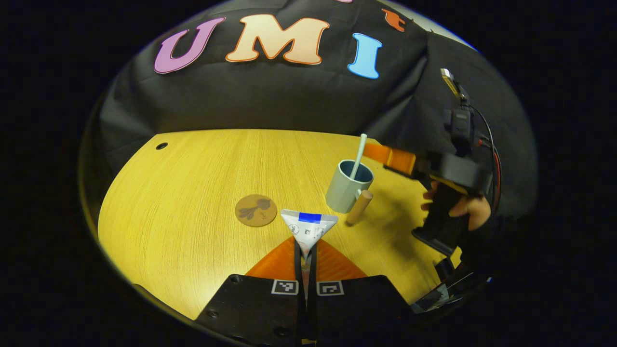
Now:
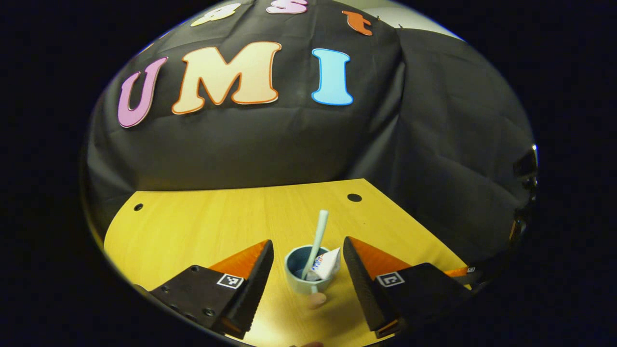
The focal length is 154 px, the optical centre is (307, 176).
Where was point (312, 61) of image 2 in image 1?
[352, 42]
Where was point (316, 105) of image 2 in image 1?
[350, 74]
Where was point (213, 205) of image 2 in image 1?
[251, 139]
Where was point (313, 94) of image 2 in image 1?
[349, 65]
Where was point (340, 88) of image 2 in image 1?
[370, 66]
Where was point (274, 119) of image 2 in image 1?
[315, 77]
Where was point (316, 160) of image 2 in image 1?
[340, 116]
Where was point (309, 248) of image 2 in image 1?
[352, 162]
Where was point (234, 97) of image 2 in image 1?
[285, 55]
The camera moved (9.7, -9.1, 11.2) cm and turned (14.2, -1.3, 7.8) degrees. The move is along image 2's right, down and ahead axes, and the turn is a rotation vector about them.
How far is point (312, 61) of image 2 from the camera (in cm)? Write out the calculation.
Same point in image 1: (352, 42)
Lens distortion: too large to triangulate
Depth by eye ≈ 38.9 cm
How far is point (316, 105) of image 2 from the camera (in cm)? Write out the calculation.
Same point in image 1: (350, 74)
Lens distortion: too large to triangulate
Depth by eye ≈ 47.2 cm
